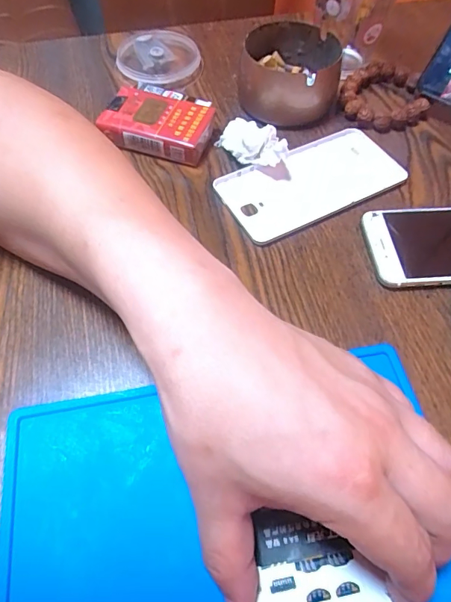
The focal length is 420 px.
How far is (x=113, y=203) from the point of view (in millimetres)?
207

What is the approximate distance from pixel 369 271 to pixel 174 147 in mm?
180

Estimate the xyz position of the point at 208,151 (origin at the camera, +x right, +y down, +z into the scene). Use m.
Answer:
(-0.014, -0.124, 0.352)

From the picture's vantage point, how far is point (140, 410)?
238 mm

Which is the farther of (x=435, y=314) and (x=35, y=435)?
(x=435, y=314)

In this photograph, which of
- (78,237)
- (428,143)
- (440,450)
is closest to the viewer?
(440,450)

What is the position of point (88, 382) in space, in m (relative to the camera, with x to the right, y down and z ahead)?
(-0.081, 0.048, 0.251)

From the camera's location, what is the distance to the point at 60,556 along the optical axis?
8.08 inches

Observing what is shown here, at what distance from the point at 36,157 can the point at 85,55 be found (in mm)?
286

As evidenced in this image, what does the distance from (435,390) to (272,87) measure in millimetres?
275

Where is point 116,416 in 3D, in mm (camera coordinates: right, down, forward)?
(-61, 65, 237)

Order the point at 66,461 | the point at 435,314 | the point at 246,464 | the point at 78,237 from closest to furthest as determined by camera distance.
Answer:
the point at 246,464 < the point at 78,237 < the point at 66,461 < the point at 435,314

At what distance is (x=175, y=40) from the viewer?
1.445 ft

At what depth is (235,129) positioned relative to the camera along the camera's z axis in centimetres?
35.0

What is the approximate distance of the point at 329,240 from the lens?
0.310m

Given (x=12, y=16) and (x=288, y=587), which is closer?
(x=288, y=587)

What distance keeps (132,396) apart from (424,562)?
15.9 cm

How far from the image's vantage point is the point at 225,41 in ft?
1.456

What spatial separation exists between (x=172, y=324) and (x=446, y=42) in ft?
1.164

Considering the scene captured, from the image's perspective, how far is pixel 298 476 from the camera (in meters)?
0.152

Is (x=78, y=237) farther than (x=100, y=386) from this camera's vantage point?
No

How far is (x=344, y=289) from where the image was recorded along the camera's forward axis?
11.31 inches

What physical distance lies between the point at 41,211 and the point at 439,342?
0.808 feet
